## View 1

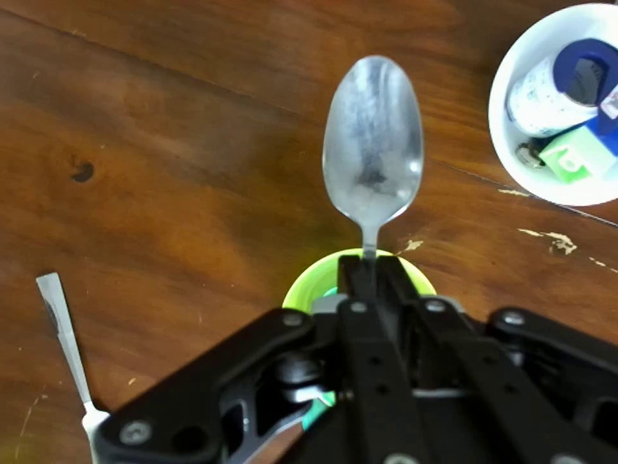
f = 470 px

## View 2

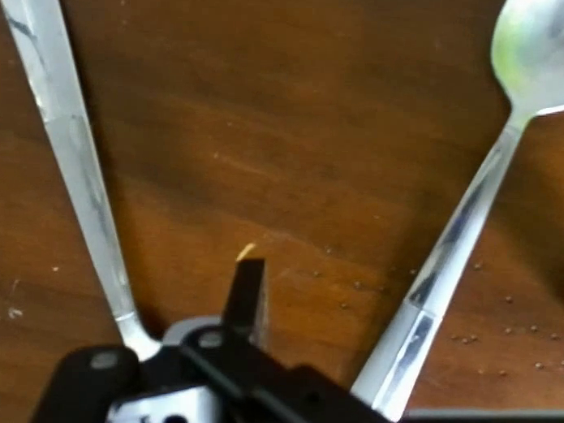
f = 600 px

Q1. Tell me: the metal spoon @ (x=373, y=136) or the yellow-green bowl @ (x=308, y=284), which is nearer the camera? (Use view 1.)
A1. The metal spoon.

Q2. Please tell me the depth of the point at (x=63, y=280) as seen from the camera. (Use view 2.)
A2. 187 millimetres.

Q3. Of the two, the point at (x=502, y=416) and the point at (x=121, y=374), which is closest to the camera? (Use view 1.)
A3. The point at (x=502, y=416).

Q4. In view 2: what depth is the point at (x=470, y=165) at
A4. 164 millimetres.

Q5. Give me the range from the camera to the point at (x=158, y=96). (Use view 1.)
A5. 360 millimetres.

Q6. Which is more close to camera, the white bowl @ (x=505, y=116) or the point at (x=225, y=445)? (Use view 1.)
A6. The point at (x=225, y=445).

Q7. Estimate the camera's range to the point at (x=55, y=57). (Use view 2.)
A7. 186 millimetres.

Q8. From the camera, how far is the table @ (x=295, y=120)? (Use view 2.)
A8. 173 millimetres.

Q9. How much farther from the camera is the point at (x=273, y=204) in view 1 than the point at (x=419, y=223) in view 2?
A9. 208 millimetres.

